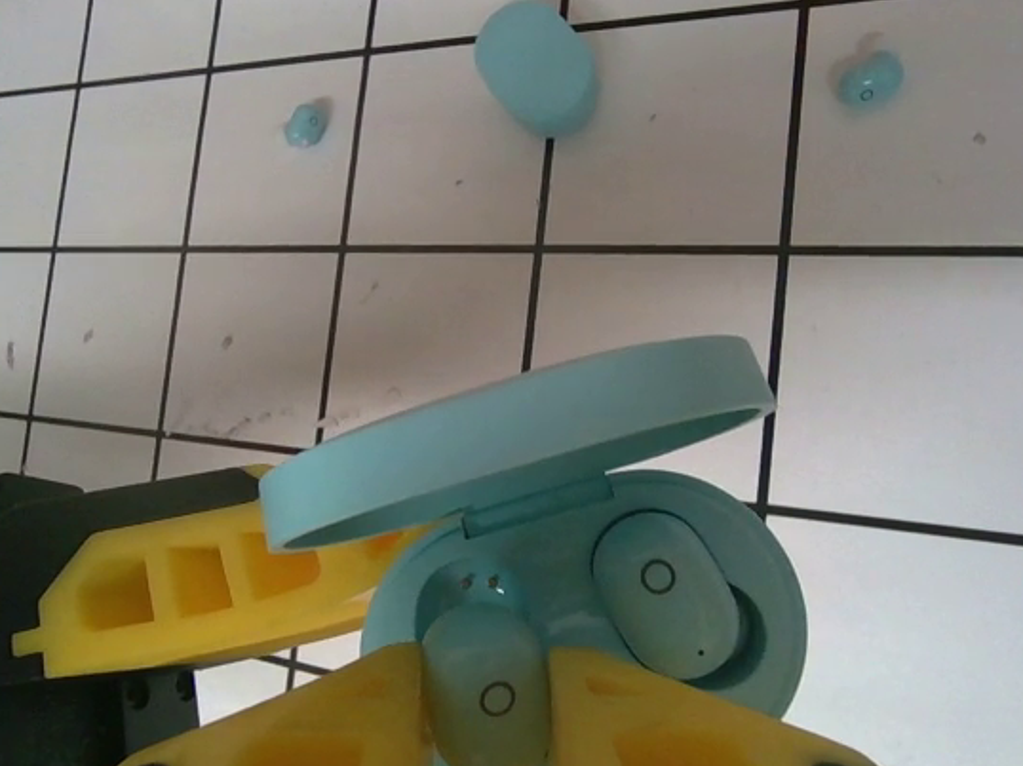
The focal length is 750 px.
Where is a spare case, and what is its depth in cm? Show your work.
Pixel: (535, 65)
Edges: (489, 18), (588, 117)
Apparent size = √((588 − 489)² + (117 − 18)²) = 140 px
True size ≈ 6.1 cm
Depth = focal length × true size / apparent size = 750 × 6.1 / 140 = 32.7 cm
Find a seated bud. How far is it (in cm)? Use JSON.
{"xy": [666, 592], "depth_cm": 9.7}
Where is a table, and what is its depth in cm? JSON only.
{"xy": [930, 403], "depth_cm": 26.6}
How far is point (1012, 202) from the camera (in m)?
0.262
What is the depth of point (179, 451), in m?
0.391
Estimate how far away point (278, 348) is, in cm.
37.4
